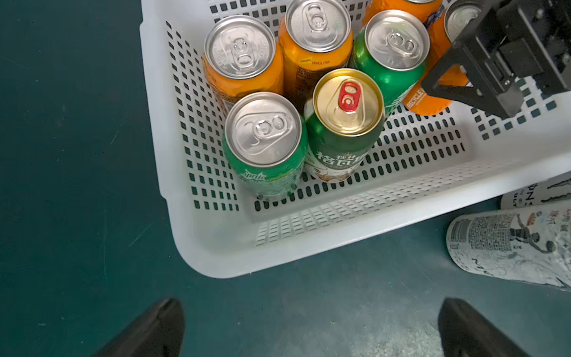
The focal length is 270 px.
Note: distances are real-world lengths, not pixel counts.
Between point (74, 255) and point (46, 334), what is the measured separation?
6.7cm

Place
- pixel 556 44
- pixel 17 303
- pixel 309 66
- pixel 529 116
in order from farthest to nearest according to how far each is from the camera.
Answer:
pixel 17 303
pixel 529 116
pixel 309 66
pixel 556 44

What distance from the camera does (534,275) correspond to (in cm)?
18.4

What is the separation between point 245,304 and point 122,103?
0.828 feet

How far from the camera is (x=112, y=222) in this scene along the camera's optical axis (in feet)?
1.01

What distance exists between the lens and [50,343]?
0.950 feet

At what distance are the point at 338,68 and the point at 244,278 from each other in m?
0.21

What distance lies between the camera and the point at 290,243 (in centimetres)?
19.4

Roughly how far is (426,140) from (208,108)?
9.67 inches

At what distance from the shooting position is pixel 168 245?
0.991ft

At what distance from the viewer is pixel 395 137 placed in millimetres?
311

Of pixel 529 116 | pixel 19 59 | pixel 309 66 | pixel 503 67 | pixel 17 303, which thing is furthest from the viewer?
pixel 19 59

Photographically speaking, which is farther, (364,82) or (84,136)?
(84,136)

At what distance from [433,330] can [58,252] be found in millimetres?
386

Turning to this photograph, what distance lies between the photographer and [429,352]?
0.889 feet

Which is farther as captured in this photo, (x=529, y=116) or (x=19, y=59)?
(x=19, y=59)

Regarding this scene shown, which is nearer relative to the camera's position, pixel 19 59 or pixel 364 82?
pixel 364 82

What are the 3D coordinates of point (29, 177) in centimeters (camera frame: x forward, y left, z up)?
(32.2, 27.1, 0.2)

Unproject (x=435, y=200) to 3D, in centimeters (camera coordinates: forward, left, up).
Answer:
(19.5, -11.2, -1.5)

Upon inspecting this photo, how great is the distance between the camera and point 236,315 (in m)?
0.29

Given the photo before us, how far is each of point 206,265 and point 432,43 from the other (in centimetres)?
24.4

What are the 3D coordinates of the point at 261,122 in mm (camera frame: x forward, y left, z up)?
(197, 17, 38)

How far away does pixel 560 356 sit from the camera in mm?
264
